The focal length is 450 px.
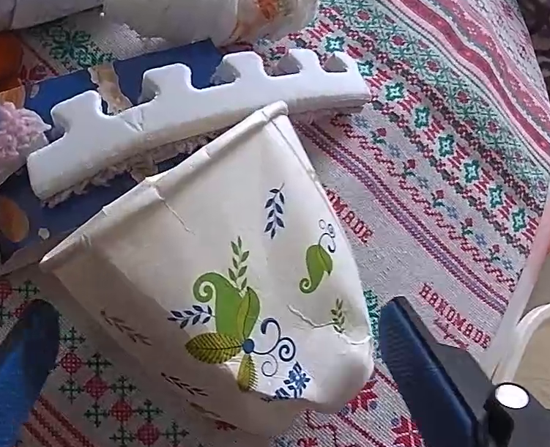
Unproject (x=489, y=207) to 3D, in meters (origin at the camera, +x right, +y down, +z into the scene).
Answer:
(0.103, -0.006, 0.200)

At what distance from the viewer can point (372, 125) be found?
190 mm

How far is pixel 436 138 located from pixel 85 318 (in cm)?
16.9

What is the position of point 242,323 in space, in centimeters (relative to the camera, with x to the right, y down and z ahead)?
(-0.8, 2.4, 10.7)

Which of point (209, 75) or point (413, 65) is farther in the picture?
point (413, 65)

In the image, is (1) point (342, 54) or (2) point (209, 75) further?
(1) point (342, 54)

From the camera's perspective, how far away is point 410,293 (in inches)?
6.85

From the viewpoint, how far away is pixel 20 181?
0.120m

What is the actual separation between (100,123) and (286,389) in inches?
3.58

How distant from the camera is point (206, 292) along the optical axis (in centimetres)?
10.0

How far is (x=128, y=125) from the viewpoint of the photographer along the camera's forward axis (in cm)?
12.6

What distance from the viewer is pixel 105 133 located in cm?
12.3

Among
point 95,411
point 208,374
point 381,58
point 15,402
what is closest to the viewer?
point 15,402

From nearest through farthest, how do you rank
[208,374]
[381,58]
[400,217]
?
[208,374], [400,217], [381,58]

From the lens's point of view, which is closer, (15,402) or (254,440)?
(15,402)

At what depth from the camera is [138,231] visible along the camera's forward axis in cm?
9.1

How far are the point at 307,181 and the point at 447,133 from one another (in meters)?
0.115

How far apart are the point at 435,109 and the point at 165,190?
0.524 ft

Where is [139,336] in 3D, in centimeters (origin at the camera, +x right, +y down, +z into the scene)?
(-3.1, 2.7, 10.1)

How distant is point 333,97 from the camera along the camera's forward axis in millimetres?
168

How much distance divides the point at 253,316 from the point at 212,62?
9.5cm

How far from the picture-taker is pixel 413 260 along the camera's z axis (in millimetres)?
179

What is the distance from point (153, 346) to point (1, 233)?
63mm
